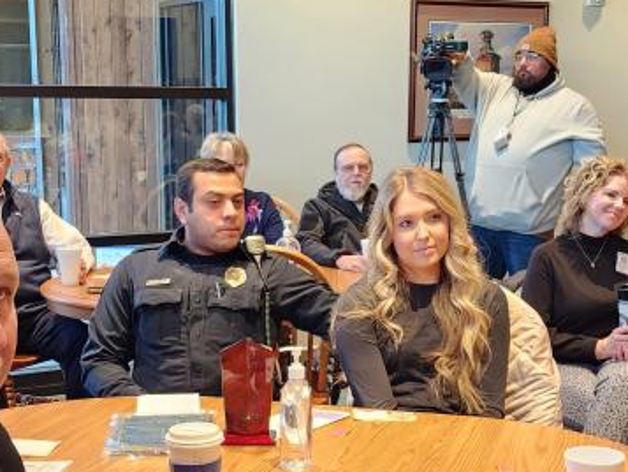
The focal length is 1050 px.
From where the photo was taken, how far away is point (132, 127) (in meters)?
5.57

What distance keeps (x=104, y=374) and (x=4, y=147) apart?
1825 millimetres

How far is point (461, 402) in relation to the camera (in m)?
2.52

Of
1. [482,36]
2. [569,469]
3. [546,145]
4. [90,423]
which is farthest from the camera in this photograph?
[482,36]

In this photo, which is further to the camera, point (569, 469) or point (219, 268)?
point (219, 268)

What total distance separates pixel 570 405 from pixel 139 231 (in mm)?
2958

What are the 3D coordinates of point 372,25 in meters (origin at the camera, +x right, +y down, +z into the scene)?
(0.32, -1.13, 5.80)

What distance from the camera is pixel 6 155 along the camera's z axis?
431cm

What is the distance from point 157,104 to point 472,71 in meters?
1.65

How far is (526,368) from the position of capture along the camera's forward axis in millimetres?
2683

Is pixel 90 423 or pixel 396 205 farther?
pixel 396 205

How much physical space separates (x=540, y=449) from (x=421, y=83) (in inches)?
165

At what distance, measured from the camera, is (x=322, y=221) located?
16.8 ft

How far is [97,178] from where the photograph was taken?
555 cm

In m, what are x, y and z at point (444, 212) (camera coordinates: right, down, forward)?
(0.33, -0.06, 2.63)

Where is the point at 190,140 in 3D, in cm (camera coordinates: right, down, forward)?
(-64, -50, 562)

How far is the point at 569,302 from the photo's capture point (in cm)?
342

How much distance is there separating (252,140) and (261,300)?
2.71 metres

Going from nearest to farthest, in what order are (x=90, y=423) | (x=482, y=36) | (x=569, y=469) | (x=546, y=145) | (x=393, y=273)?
1. (x=569, y=469)
2. (x=90, y=423)
3. (x=393, y=273)
4. (x=546, y=145)
5. (x=482, y=36)

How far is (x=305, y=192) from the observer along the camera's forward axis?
18.6ft

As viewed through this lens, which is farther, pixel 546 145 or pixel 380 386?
pixel 546 145

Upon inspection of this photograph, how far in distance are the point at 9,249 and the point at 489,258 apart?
14.9 feet

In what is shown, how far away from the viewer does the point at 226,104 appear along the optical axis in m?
5.58
